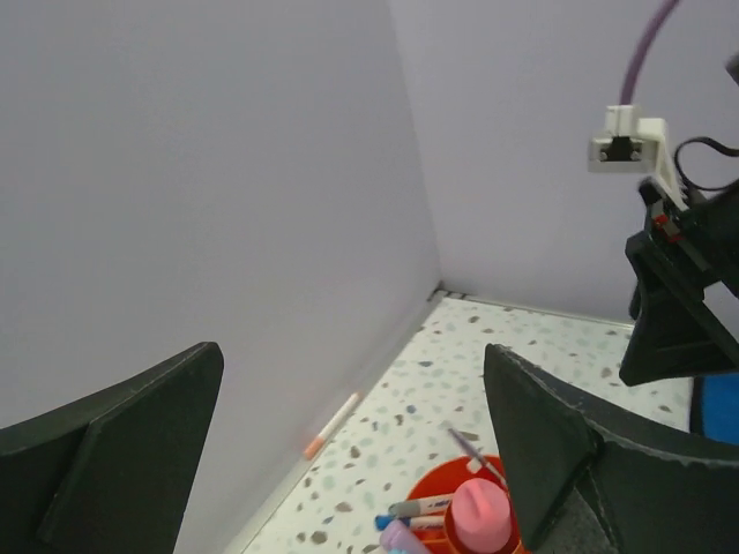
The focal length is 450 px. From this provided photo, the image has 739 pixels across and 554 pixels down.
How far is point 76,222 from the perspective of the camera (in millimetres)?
353

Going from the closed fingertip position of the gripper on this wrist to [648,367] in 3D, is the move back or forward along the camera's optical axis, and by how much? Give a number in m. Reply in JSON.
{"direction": "forward", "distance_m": 0.162}

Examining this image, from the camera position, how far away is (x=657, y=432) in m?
0.079

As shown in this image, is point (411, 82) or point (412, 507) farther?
point (411, 82)

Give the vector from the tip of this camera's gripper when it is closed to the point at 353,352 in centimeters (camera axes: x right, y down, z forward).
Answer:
(-2.7, 8.5, 53.6)

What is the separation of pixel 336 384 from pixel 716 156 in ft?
1.872

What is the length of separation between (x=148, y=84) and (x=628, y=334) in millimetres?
663

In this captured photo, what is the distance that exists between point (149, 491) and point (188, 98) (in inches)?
15.90

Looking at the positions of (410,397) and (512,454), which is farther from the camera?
(410,397)

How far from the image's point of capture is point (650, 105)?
54.4 centimetres

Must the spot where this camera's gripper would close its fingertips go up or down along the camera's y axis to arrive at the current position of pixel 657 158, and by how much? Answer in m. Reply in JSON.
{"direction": "up", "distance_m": 0.101}

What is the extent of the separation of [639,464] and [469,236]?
0.753 m

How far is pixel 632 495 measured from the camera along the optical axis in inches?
2.56

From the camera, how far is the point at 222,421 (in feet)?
1.634

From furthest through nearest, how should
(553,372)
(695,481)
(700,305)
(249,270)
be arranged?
(553,372) → (249,270) → (700,305) → (695,481)

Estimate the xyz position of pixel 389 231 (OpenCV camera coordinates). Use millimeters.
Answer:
(20, -78, 719)

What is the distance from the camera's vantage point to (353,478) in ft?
1.788

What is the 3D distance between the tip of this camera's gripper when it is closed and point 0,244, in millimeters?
312

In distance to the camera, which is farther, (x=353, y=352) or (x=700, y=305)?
(x=353, y=352)

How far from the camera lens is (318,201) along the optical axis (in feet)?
1.887

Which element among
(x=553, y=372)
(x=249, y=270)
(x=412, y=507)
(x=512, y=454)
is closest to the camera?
(x=512, y=454)

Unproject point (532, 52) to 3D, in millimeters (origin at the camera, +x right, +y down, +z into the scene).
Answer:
(204, -299, 584)

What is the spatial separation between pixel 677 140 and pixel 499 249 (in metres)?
0.304

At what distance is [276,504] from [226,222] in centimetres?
34.2

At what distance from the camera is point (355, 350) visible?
2.242 ft

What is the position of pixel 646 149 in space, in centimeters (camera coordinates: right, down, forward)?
(17.0, -8.3, 28.2)

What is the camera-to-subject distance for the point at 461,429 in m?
0.570
